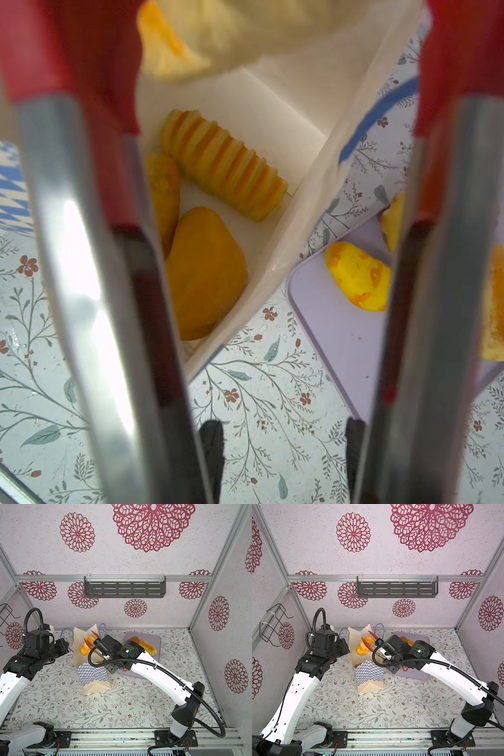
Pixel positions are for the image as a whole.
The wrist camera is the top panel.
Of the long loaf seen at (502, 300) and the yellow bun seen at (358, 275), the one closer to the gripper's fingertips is the yellow bun.
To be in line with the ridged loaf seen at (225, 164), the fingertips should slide 2.3 in to the left.
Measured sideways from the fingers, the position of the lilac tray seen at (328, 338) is 2.2 in to the right.
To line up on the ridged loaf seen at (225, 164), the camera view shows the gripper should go up.
